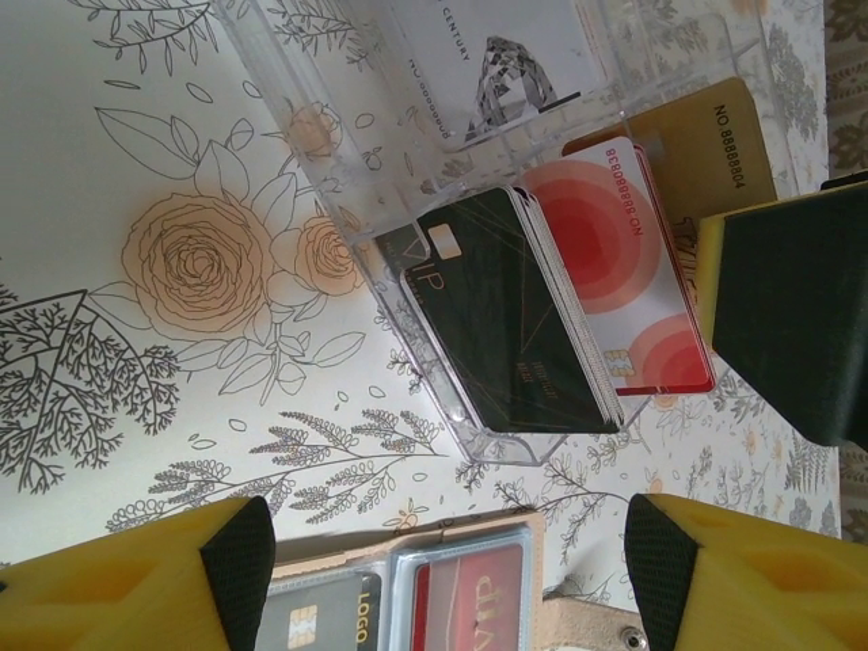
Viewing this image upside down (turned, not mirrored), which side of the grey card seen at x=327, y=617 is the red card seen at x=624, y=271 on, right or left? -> Left
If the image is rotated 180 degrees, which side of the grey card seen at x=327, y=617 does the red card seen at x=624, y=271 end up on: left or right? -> Left
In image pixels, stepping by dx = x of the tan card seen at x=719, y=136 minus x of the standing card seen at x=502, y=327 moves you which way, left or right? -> Right
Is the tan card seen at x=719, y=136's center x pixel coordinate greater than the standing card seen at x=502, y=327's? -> Yes
